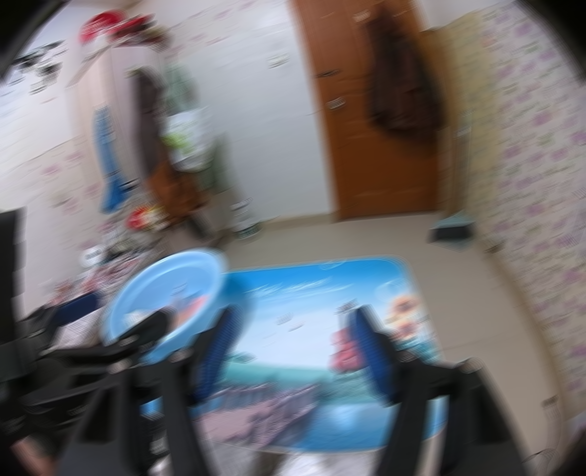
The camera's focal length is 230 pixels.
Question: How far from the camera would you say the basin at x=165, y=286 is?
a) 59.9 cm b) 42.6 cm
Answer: b

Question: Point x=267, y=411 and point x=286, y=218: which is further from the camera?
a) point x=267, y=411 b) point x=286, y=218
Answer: b

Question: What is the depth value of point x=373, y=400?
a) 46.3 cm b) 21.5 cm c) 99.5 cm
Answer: b

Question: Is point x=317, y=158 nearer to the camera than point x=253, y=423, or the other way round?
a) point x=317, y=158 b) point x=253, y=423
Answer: b

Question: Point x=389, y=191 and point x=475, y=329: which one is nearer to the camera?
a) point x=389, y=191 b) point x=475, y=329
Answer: b

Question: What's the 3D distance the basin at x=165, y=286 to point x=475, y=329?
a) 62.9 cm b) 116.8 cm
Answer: b

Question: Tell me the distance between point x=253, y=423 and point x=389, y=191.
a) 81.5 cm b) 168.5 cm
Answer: b

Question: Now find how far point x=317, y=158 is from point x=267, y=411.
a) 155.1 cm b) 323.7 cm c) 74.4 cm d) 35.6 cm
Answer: a

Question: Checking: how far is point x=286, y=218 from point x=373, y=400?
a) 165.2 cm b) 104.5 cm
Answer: a

